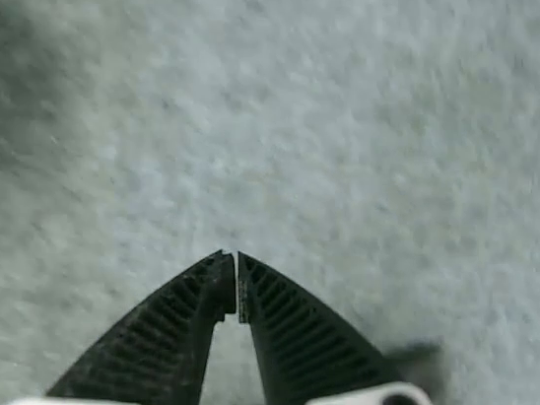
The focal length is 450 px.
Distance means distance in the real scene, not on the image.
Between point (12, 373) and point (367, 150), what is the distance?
242 millimetres

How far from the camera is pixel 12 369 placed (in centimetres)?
25.8

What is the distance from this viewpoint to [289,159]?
9.88 inches

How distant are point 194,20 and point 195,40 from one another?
10mm

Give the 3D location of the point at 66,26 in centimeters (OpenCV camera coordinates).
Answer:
(-10.3, -8.9, 22.6)

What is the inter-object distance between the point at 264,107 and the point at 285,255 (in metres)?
0.086

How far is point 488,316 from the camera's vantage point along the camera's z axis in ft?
0.929

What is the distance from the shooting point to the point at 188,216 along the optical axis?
9.92 inches

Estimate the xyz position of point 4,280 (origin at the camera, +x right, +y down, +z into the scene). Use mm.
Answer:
(-147, 43, 249)

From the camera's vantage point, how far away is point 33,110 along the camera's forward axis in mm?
233

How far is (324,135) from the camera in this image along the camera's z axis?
0.821 feet

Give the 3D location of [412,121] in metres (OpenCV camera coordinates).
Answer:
(0.080, -0.046, 0.254)

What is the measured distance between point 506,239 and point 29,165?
27.7 cm

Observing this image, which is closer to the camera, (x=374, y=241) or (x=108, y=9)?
(x=108, y=9)

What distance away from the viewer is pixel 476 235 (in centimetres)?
27.2

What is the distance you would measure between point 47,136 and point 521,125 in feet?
0.865

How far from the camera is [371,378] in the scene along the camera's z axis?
86 mm

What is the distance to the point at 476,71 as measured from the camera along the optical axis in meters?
0.253

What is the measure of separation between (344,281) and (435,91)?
121 millimetres

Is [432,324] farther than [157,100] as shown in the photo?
Yes
